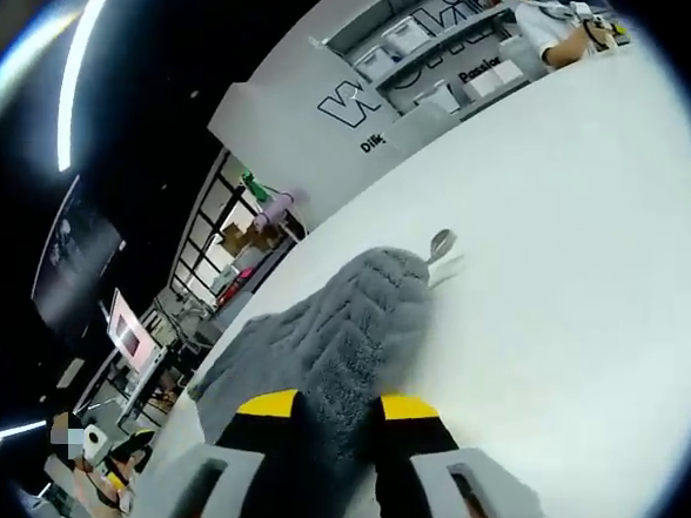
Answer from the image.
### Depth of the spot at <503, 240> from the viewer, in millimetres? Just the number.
159

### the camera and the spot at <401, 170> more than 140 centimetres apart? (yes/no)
no

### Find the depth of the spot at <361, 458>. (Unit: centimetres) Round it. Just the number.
8

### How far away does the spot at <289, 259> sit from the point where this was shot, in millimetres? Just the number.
1001

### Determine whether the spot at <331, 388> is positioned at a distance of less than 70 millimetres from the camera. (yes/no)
no

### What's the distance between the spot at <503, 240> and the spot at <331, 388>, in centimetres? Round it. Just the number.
16

